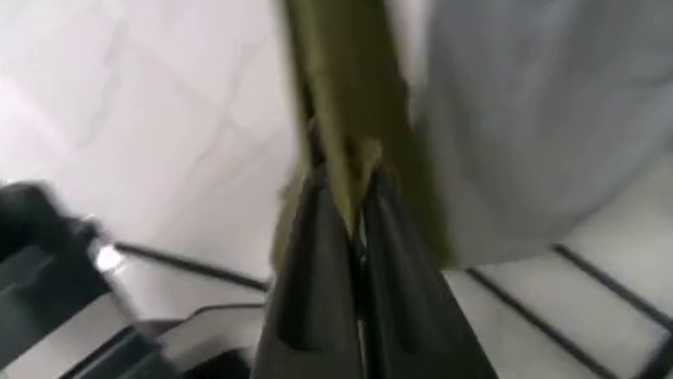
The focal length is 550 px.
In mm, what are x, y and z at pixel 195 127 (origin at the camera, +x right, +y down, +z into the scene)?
(-346, -152, 1318)

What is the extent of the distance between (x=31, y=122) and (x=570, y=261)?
52.25 inches

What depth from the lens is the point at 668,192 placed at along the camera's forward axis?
1.086m

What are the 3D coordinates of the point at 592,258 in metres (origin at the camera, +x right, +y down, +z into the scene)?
(0.475, 0.127, 1.039)

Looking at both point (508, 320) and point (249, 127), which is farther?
point (249, 127)

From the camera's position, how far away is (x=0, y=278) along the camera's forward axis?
579mm

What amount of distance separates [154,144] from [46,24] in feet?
2.091

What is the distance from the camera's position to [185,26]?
4.930ft

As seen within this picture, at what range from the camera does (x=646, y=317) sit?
971mm

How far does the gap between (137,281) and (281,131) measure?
46.8cm

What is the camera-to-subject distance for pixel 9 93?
1.449 metres

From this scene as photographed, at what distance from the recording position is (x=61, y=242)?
0.612 meters

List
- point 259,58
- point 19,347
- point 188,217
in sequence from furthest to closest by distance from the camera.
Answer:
point 259,58
point 188,217
point 19,347

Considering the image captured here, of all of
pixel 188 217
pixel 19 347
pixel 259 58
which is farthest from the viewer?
pixel 259 58

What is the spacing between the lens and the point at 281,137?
50.02 inches

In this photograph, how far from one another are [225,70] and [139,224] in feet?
1.521

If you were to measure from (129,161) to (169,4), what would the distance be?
0.541 m

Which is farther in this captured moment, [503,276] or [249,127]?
[249,127]

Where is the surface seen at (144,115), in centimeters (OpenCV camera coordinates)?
(-48.7, -18.8, 135.4)

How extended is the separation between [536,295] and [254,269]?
0.545 m

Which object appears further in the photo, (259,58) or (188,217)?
(259,58)

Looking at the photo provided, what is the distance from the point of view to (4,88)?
1.458m

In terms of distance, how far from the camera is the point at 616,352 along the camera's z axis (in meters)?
0.953
